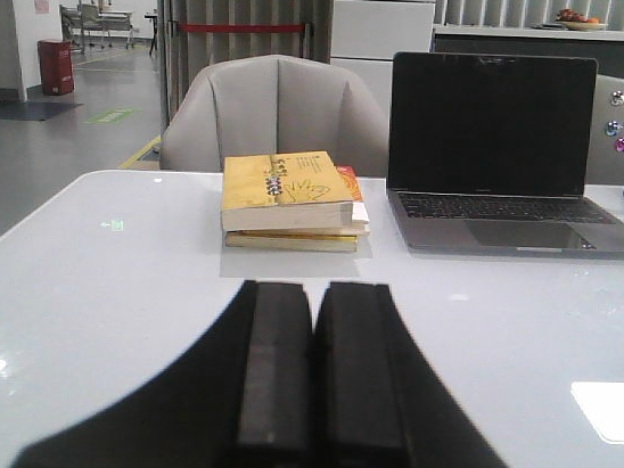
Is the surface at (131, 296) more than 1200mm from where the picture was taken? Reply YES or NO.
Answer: NO
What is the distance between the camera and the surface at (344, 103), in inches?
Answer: approximately 46.4in
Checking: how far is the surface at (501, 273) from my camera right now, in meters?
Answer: approximately 0.614m
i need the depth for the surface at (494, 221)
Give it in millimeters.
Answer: approximately 739mm
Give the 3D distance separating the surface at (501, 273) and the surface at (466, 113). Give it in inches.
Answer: approximately 12.0in
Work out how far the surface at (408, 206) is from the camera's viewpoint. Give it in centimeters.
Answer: approximately 78.0cm
